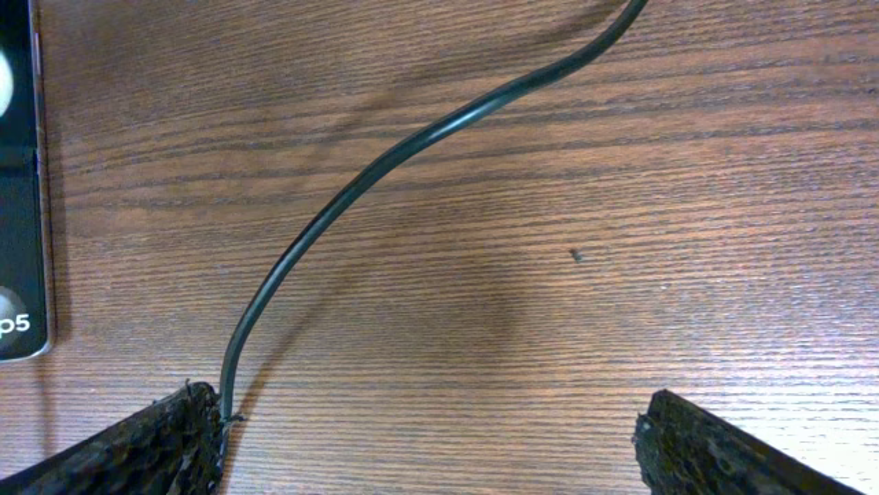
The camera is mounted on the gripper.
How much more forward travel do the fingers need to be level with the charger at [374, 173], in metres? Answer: That'd be 0.079 metres.
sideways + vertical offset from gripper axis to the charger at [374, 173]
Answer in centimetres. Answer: It's 2.2 centimetres to the left and 3.0 centimetres up.
